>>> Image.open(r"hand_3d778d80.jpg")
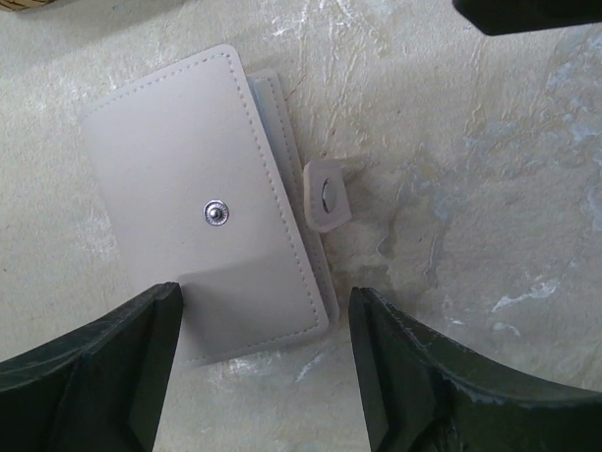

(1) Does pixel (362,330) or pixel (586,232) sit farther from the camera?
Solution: Pixel (586,232)
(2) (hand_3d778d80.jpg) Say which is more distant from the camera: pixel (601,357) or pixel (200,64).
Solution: Pixel (601,357)
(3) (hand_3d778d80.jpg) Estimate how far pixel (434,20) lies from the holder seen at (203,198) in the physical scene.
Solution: Approximately 11 centimeters
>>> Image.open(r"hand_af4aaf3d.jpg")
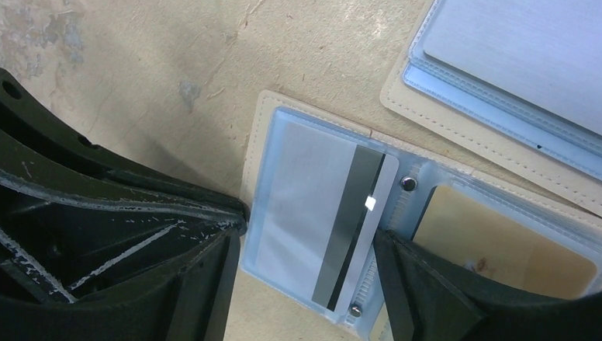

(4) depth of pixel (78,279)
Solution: Approximately 14 centimeters
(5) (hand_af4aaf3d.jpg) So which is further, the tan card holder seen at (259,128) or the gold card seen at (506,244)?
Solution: The tan card holder
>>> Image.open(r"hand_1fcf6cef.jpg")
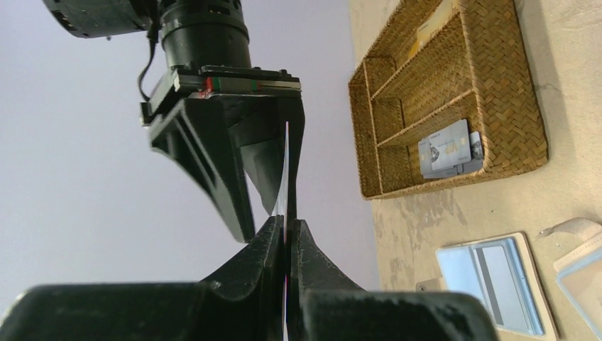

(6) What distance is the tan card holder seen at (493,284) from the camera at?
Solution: Approximately 35 centimeters
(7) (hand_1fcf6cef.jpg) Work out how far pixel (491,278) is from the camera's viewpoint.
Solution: Approximately 36 centimeters
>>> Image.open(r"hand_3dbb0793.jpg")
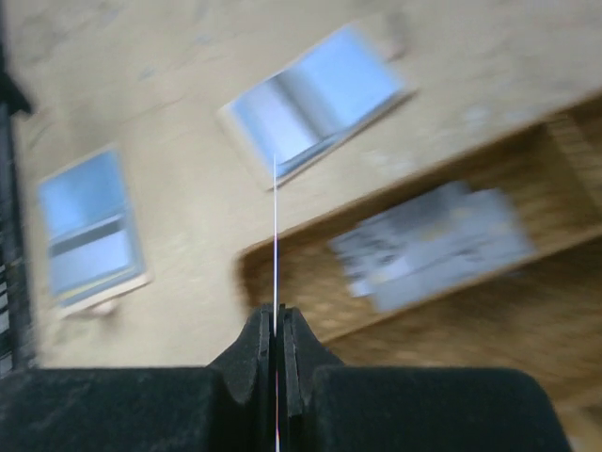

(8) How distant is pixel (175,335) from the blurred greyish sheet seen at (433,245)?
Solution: Approximately 24 centimeters
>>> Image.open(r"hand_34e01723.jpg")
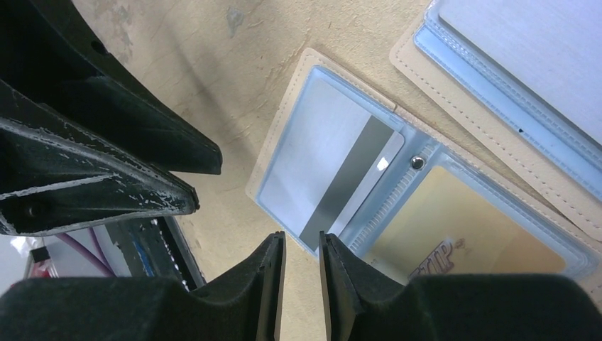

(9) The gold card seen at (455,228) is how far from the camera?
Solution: Approximately 14 centimeters
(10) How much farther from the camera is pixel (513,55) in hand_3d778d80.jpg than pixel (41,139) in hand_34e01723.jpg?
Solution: 4 centimeters
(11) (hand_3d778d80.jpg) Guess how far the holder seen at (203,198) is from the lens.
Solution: Approximately 15 centimeters
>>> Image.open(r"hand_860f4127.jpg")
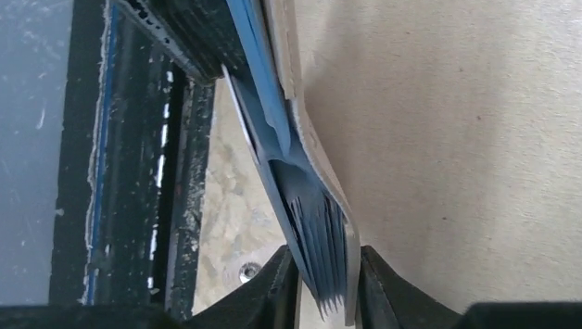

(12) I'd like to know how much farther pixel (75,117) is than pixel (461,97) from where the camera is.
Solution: Approximately 15 centimeters
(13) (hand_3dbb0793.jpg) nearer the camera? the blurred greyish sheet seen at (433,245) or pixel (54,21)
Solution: The blurred greyish sheet seen at (433,245)
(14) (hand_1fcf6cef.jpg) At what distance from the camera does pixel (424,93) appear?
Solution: Approximately 48 centimeters
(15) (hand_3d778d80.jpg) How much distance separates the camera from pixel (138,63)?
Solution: Approximately 17 centimeters
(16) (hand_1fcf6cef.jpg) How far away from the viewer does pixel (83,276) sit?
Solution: Approximately 63 centimeters
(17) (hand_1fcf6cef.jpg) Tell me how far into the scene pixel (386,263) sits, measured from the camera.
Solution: Approximately 67 centimeters
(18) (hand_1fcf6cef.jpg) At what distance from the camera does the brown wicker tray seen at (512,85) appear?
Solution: Approximately 29 centimeters
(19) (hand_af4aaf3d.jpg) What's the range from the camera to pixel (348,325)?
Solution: Approximately 18 centimeters
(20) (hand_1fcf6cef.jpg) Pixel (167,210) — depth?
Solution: Approximately 67 centimeters
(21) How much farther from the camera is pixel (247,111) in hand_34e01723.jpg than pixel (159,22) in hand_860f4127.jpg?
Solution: 11 centimeters
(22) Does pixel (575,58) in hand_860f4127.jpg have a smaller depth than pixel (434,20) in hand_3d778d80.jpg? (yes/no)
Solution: Yes
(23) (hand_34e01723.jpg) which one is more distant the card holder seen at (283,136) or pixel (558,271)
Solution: The card holder seen at (283,136)
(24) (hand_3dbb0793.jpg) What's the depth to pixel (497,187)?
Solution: Approximately 34 centimeters
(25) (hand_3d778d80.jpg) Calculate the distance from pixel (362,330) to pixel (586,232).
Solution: Approximately 10 centimeters
